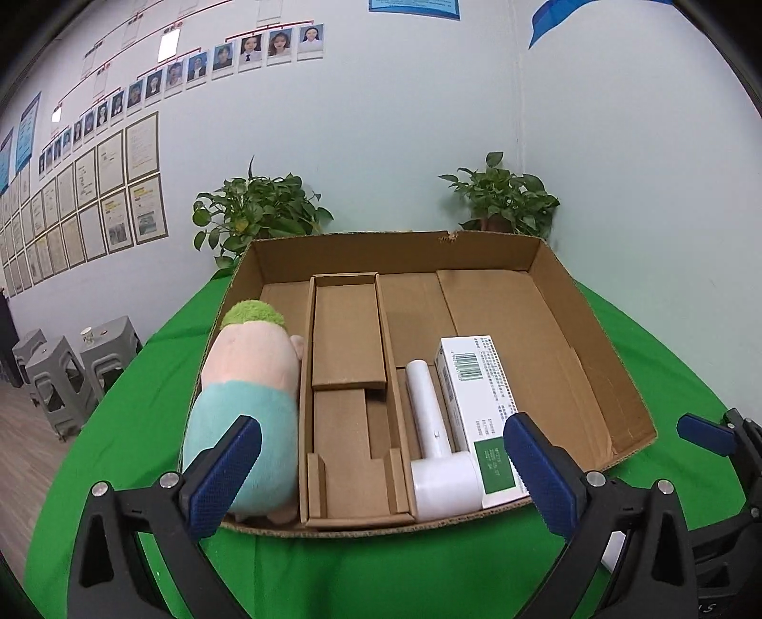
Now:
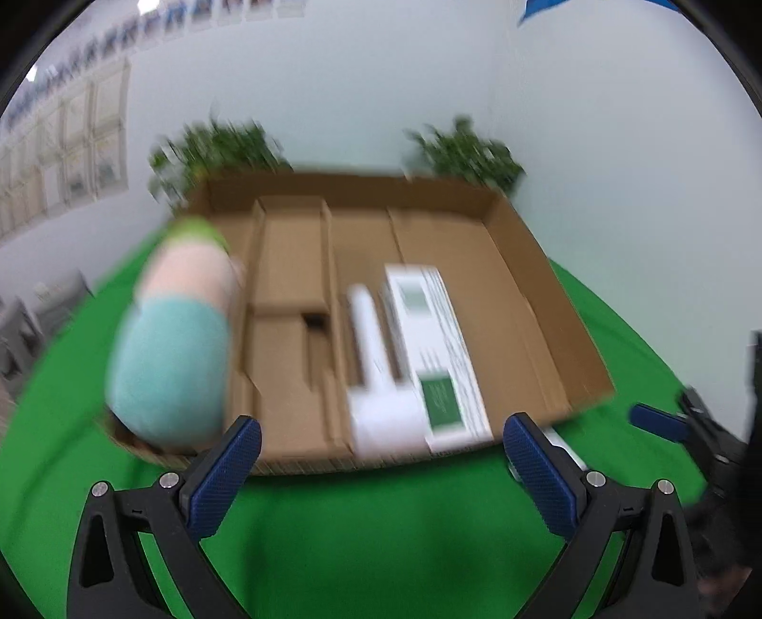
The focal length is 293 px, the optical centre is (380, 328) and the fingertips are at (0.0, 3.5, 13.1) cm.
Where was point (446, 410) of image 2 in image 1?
[499, 473]
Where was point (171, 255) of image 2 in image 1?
[234, 339]
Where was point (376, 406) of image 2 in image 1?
[436, 474]
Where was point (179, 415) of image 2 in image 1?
[256, 494]
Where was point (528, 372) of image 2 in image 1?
[576, 424]
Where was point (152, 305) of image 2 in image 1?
[221, 390]
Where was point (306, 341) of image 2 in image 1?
[366, 413]
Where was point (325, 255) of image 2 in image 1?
[380, 327]
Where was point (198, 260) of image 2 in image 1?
[260, 344]
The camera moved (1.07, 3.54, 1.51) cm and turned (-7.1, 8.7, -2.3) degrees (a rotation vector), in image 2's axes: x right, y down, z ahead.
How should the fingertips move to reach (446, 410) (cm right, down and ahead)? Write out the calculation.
Match in image 1: (499, 473)
Lens distortion: too large to triangulate
Depth by eye ≈ 24.1 cm
Right of the camera ≈ 5.7 cm
Down from the camera ≈ 7.1 cm
From the fingertips = (right, down, depth) - fingertips = (5.7, 7.1, 24.1) - (0.0, 3.5, 13.1) = (5.7, 3.6, 11.0) cm
Between the fingers? no
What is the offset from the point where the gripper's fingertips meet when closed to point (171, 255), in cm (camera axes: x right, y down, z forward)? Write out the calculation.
Match in image 1: (234, 339)
Lens distortion: too large to triangulate
Depth by eye ≈ 19.2 cm
Right of the camera ≈ -17.3 cm
Down from the camera ≈ -6.1 cm
From the fingertips = (right, down, depth) - fingertips = (-17.3, -6.1, 19.2) - (0.0, 3.5, 13.1) = (-17.3, -9.6, 6.1) cm
Between the fingers? no
